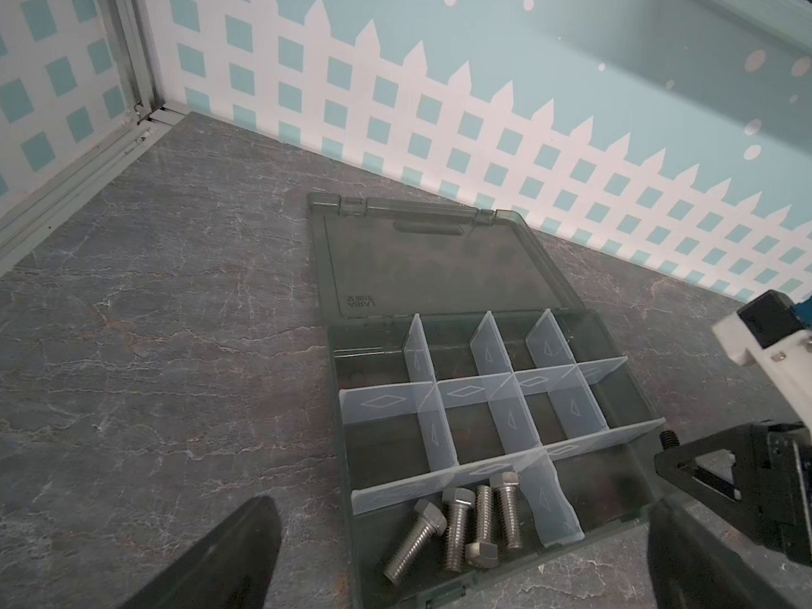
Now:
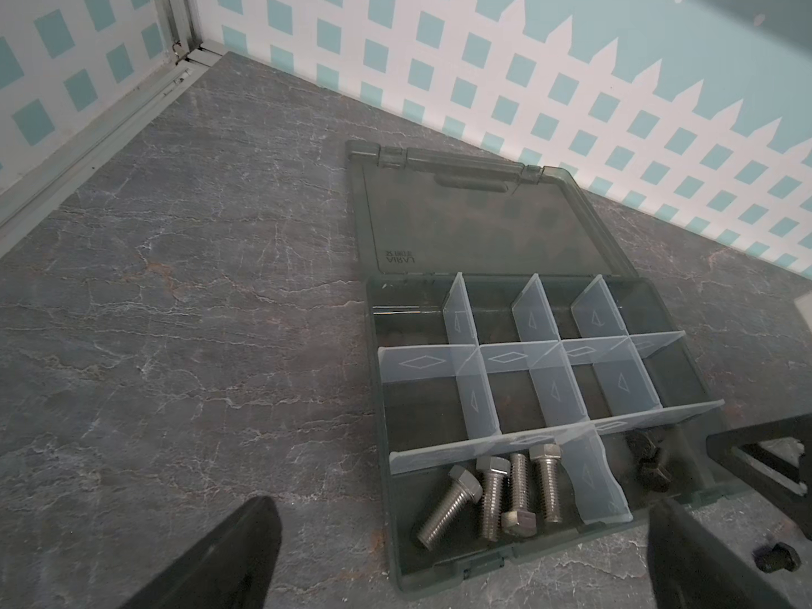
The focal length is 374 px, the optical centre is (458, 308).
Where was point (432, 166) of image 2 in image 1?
[391, 214]
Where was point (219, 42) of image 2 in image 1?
[181, 102]
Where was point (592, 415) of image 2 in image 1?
[544, 441]
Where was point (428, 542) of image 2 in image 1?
[395, 577]
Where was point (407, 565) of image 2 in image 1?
[371, 604]
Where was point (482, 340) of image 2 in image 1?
[440, 376]
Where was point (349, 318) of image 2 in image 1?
[312, 362]
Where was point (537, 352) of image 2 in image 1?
[494, 384]
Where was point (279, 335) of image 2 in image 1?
[241, 384]
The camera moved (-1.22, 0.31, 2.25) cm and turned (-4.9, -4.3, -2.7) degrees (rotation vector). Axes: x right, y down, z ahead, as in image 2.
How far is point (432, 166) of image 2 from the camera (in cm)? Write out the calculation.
In image 1: (391, 214)
Lens distortion: small, but non-square pixels can throw off triangulation
Depth by eye ≈ 45.1 cm
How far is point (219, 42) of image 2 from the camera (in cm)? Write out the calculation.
In image 1: (181, 102)
Lens distortion: small, but non-square pixels can throw off triangulation
Depth by eye ≈ 48.9 cm
